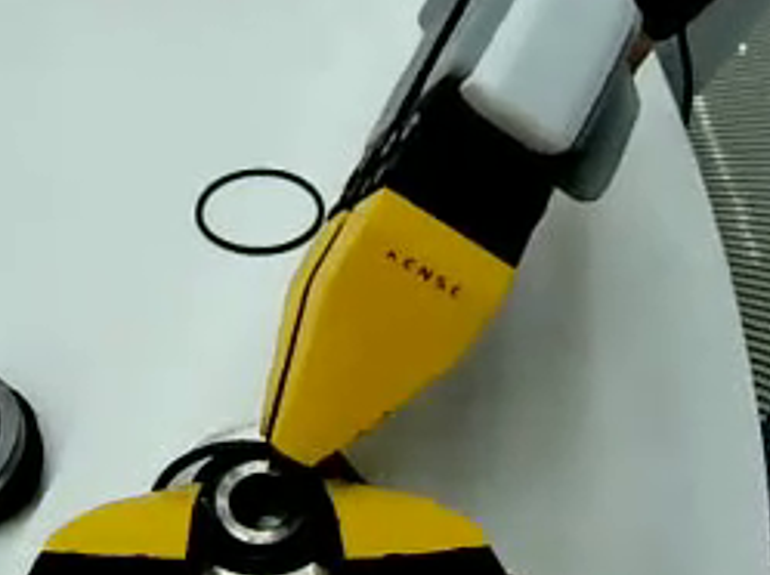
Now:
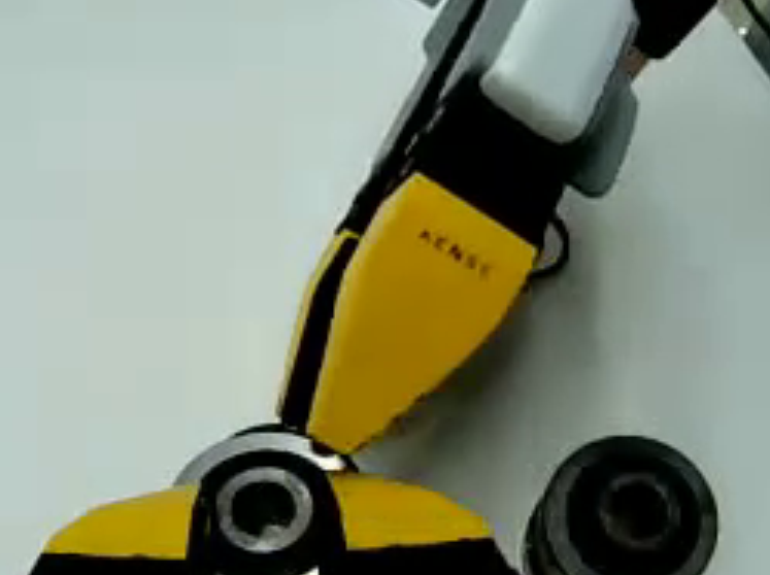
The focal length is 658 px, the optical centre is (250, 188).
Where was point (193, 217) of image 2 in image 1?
[13, 184]
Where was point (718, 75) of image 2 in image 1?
hidden
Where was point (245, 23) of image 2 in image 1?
[135, 6]
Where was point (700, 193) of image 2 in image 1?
hidden
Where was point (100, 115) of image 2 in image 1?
out of view
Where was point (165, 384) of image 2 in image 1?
out of view
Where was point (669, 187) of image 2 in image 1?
hidden
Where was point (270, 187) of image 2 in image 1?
[88, 160]
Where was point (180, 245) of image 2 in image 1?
out of view
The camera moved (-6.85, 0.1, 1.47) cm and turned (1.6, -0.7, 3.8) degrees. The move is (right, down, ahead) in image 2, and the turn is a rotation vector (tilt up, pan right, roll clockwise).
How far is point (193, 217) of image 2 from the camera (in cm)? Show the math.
Same point in image 1: (13, 184)
Lens distortion: too large to triangulate
Depth: about 23.0 cm
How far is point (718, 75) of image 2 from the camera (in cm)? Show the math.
Same point in image 1: hidden, so can't triangulate
Depth: about 28.0 cm
